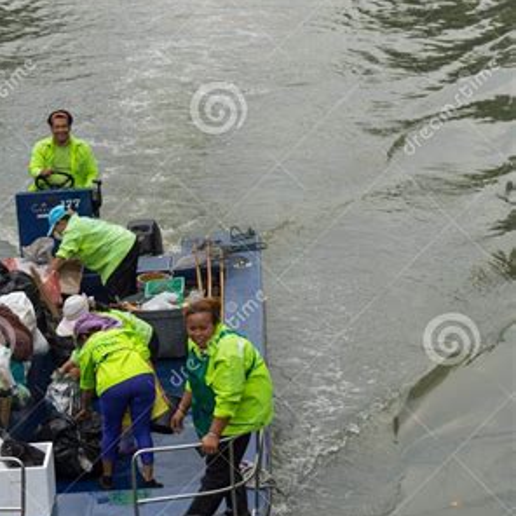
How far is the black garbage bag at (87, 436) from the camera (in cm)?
1144.5
